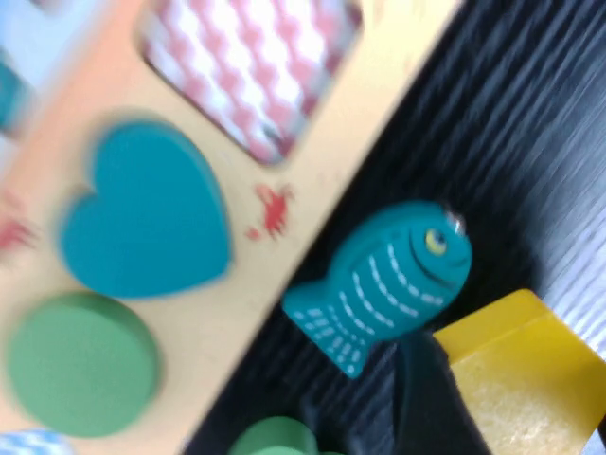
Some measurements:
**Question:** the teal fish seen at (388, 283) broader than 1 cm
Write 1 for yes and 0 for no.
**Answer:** 1

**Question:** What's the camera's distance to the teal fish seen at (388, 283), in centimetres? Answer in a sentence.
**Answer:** The teal fish seen at (388, 283) has a depth from the camera of 12.8 cm.

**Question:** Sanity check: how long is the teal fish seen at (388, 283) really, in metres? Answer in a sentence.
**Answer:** The longest measurement of the teal fish seen at (388, 283) is around 0.043 m.

